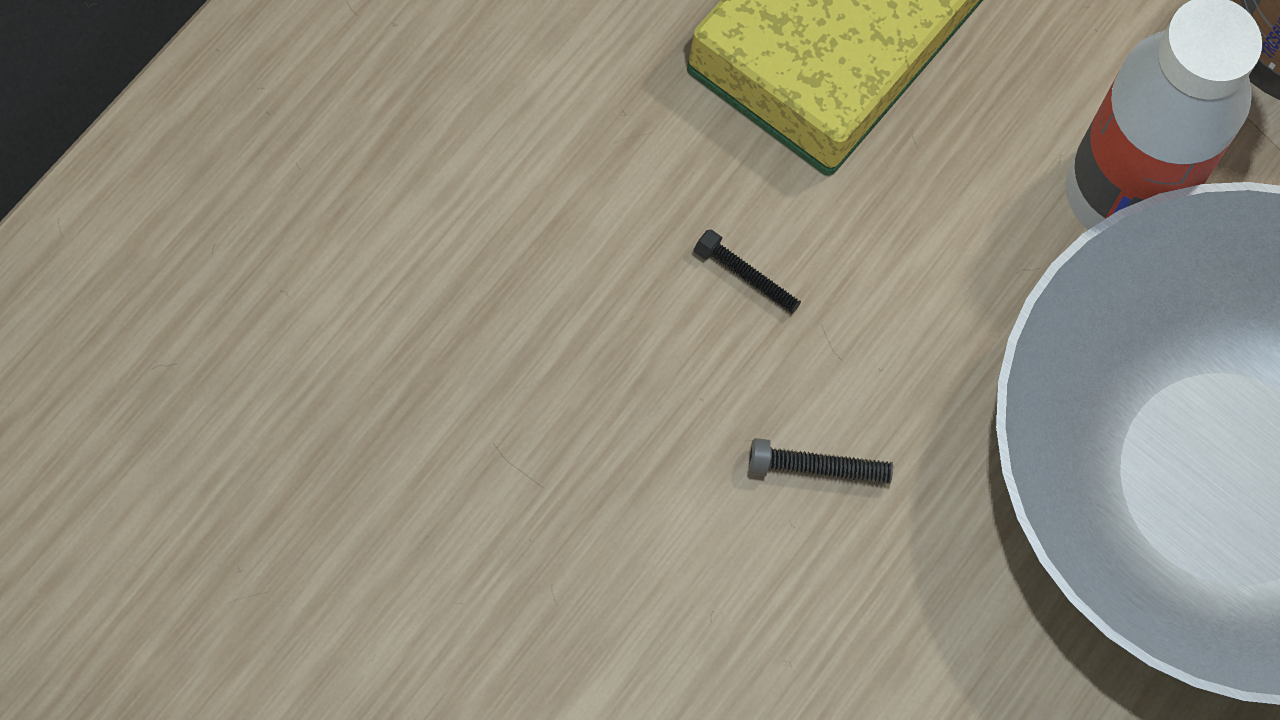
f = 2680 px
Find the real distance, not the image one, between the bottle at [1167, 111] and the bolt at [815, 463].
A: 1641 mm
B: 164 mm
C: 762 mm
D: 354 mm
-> B
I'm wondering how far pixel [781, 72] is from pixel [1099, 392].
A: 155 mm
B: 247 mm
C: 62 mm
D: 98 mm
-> A
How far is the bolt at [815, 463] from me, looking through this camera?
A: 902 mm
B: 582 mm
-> A
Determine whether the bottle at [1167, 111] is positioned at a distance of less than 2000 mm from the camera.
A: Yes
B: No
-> A
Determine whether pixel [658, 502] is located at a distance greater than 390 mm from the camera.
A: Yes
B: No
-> A
